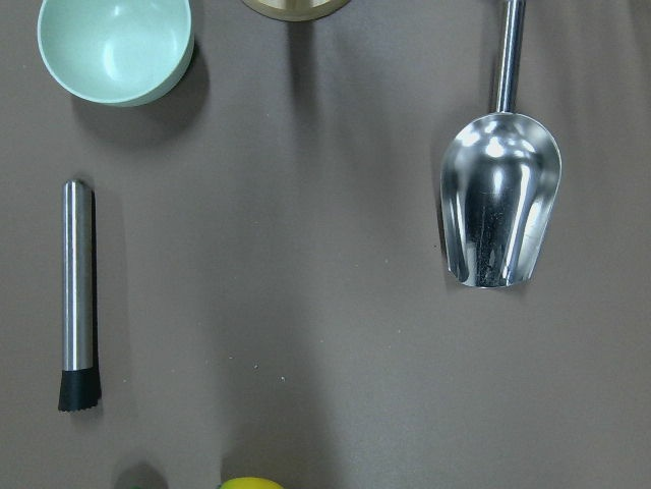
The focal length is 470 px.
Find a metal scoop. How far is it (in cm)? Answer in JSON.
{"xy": [500, 172], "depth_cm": 39.3}
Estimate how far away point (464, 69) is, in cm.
43.4
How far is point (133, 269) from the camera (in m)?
0.44
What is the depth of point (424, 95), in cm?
43.5
